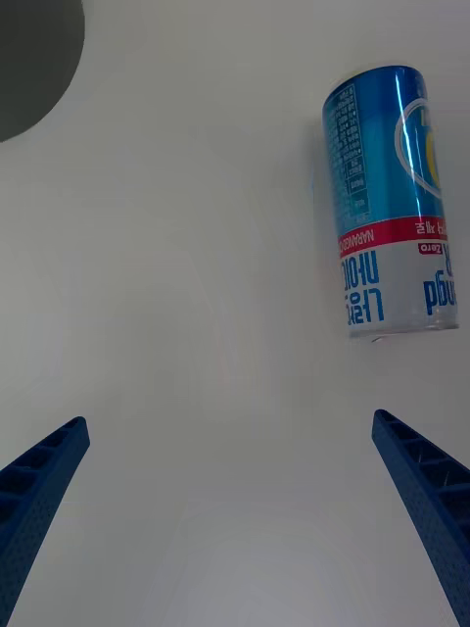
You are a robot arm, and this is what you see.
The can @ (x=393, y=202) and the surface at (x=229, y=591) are 0.225 meters apart.
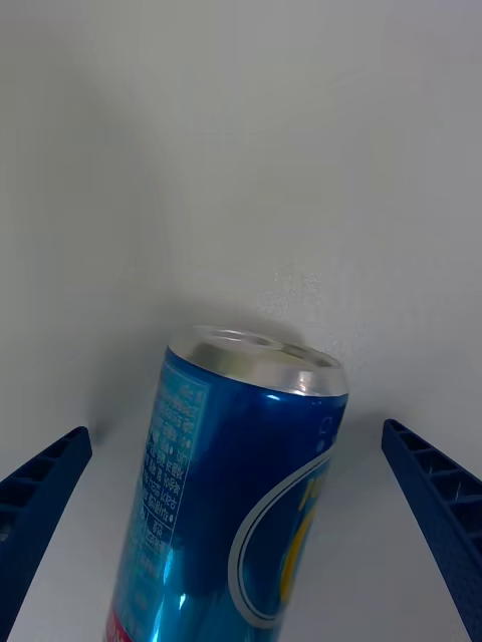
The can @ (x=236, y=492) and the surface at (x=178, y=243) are 0.083 meters apart.
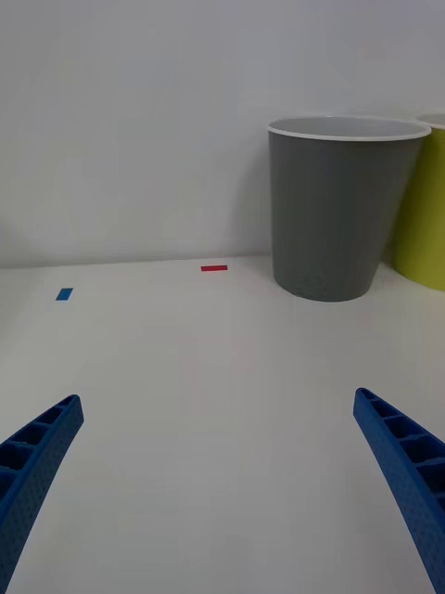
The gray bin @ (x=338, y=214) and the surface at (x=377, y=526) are 0.338 meters apart.
